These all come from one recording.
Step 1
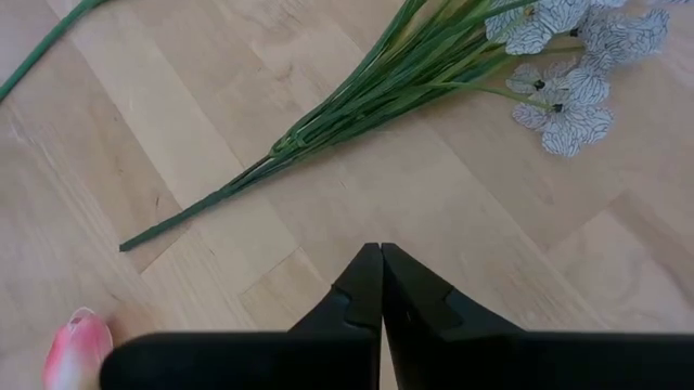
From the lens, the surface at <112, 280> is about 8.5in away.
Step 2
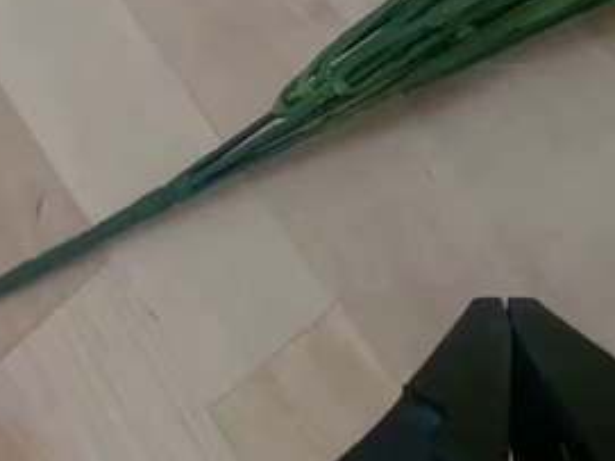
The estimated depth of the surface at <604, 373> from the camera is 3.0in.
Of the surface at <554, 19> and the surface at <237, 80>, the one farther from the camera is the surface at <237, 80>.
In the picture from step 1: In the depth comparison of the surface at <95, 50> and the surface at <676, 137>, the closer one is the surface at <676, 137>.
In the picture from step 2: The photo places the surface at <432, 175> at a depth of 7.2in.
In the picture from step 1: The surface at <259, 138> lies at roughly 7.9in from the camera.
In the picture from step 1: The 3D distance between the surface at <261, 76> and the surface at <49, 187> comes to 6.6in.
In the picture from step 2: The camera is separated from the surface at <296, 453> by 7.6in.
